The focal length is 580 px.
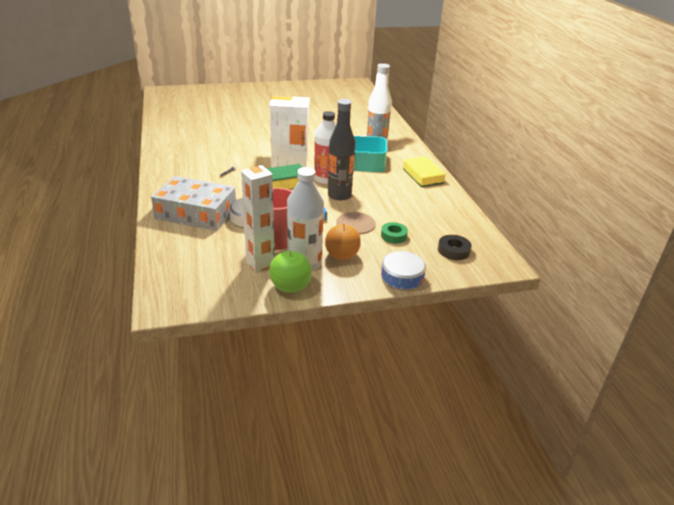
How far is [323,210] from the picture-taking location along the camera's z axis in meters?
1.088

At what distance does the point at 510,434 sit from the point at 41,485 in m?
1.316

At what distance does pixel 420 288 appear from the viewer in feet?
3.654

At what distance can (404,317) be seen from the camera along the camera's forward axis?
7.058 ft

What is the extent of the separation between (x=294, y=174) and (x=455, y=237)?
0.420 metres

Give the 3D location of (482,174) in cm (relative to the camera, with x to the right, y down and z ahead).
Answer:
(47.2, -25.3, 189.3)

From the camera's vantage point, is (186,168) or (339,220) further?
(186,168)

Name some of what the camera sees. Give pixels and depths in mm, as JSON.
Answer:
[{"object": "box", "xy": [289, 130], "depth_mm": 1434}, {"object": "sponge", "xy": [424, 172], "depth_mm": 1447}, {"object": "bin", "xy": [370, 159], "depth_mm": 1477}]

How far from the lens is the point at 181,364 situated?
1.915 m

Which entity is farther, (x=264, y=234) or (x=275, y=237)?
(x=275, y=237)

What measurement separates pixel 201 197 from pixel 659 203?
37.21 inches

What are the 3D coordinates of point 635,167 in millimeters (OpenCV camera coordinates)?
(632, -179, 1233)

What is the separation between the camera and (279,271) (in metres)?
1.044

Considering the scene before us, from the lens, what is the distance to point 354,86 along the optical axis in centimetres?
202.3

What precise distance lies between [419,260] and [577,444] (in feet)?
2.651

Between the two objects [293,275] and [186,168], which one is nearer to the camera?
[293,275]

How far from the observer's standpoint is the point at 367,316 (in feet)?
7.041

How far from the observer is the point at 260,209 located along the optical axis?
105.9 centimetres
